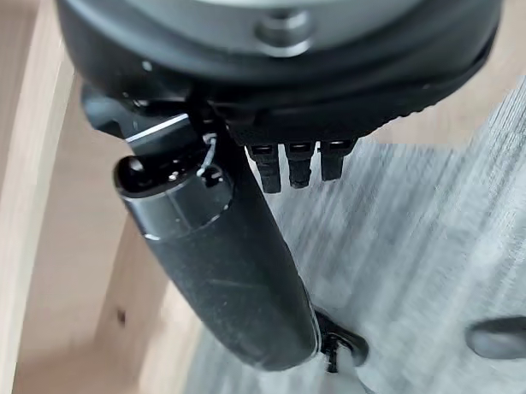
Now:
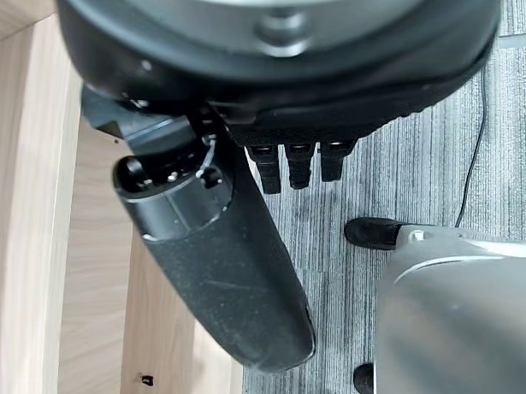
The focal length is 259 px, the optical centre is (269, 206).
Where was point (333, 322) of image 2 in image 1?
hidden
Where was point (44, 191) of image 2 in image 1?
out of view
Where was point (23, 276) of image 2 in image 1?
out of view
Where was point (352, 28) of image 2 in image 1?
on the gripper
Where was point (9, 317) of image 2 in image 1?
out of view
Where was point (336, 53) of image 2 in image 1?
on the gripper
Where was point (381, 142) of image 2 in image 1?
hidden
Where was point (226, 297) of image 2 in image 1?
on the gripper
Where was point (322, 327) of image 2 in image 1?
hidden
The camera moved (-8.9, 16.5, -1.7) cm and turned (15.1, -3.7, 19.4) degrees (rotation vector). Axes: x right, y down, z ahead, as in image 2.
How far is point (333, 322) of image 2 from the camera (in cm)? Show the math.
Same point in image 1: hidden, so can't triangulate
Depth: about 60.6 cm
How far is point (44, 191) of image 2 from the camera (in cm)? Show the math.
Same point in image 1: out of view, so can't triangulate
Depth: about 29.1 cm
